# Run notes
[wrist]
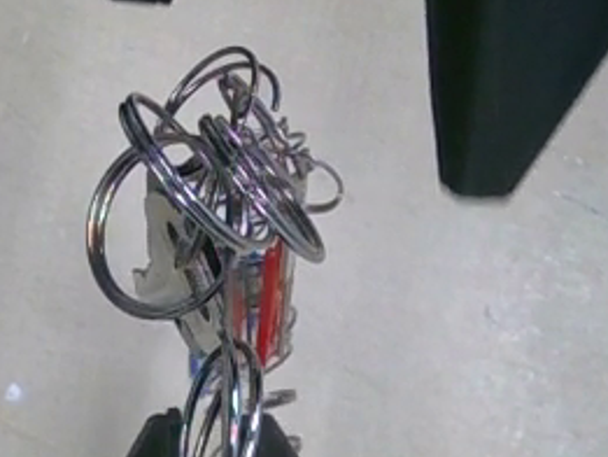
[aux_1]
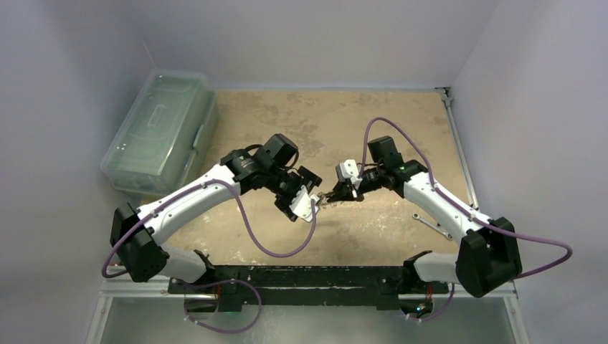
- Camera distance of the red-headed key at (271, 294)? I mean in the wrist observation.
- Approx. 4.9 in
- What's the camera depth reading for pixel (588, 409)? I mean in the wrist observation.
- Approx. 13.1 in
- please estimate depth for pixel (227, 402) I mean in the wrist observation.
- Approx. 4.6 in
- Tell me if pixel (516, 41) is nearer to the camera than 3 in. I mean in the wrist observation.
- No
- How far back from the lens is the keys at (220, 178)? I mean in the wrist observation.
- Approx. 4.9 in
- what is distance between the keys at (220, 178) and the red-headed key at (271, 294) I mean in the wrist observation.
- Approx. 0.6 in
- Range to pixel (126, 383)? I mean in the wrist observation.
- Approx. 12.0 in
